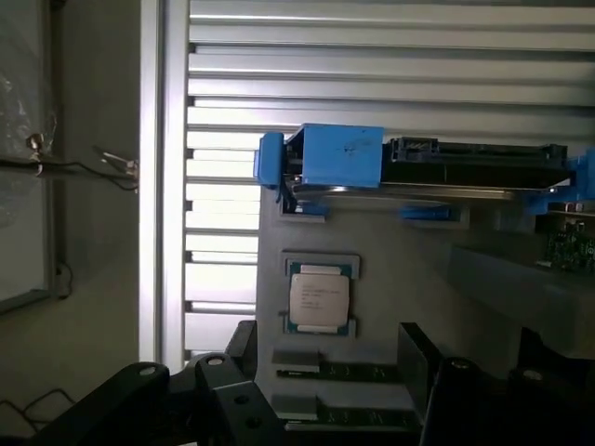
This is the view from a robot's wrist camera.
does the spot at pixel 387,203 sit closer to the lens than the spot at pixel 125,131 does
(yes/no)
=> Yes
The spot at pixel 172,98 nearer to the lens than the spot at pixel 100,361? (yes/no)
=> Yes
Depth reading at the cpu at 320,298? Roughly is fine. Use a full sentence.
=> In camera coordinates, the cpu at 320,298 has a depth of 10 inches.
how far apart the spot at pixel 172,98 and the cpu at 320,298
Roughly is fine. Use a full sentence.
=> Taking depth into account, the spot at pixel 172,98 and the cpu at 320,298 are 7 inches apart.
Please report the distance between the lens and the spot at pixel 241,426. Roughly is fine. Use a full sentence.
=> The estimated depth of the spot at pixel 241,426 from the camera is 3 inches.
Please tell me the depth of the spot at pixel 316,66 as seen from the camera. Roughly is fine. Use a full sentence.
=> Relative to the camera, the spot at pixel 316,66 sits at a depth of 11 inches.
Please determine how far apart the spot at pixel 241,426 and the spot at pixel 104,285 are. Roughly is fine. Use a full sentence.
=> Measured in 3D, the distance from the spot at pixel 241,426 to the spot at pixel 104,285 is 48 inches.
